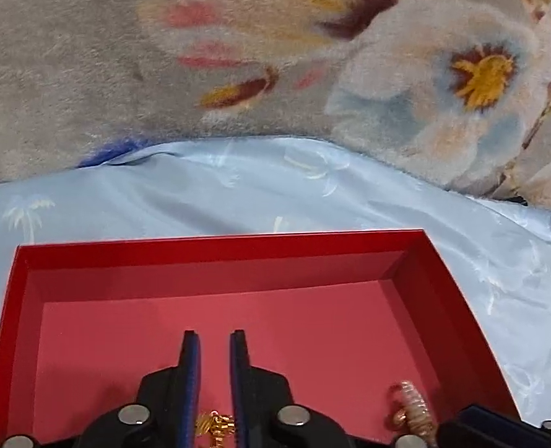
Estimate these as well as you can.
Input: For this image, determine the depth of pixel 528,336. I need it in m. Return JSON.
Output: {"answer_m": 0.259}
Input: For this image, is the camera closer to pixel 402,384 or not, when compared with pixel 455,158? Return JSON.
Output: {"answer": true}
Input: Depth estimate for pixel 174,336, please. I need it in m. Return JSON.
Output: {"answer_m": 0.200}
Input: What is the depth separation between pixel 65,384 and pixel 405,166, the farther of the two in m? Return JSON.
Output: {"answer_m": 0.166}
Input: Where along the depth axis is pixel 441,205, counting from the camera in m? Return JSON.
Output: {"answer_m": 0.305}
